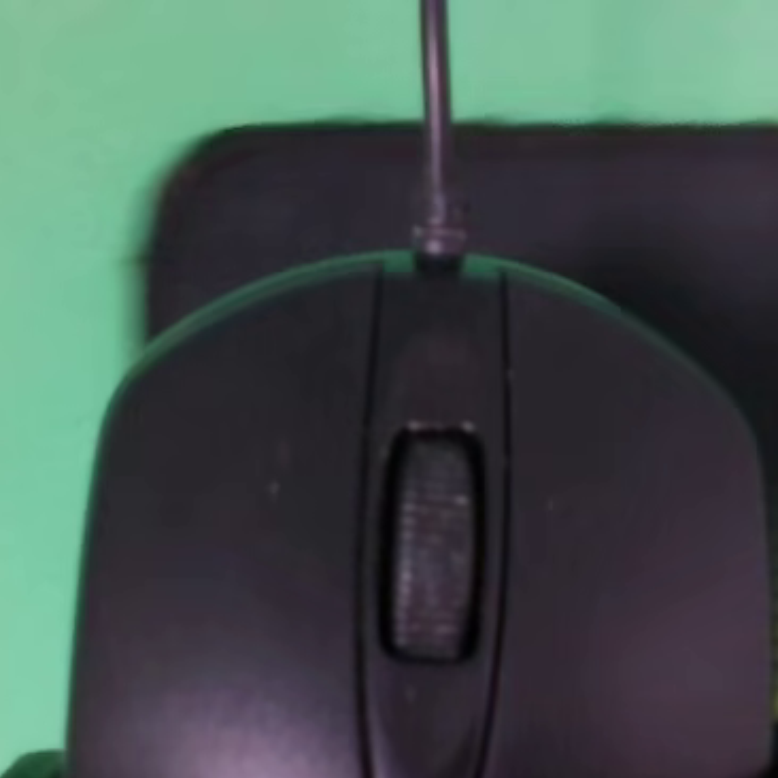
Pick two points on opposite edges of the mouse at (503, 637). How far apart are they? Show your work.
Physical span: about 5.6 cm
Endpoints: (78, 633), (769, 641)
Span in pixels = sqrt((769 - 78)^2 + (641 - 633)^2) = 691 px
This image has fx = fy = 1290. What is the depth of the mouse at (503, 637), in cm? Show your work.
Depth = focal length * physical span / span in pixels = 1290 * 5.6 / 691 = 10.5 cm
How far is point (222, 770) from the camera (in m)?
0.099
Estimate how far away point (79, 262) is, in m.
0.205
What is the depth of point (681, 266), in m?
0.205
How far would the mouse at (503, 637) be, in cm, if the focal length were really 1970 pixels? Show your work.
Depth = focal length * physical span / span in pixels = 1970 * 5.6 / 691 = 16.0 cm
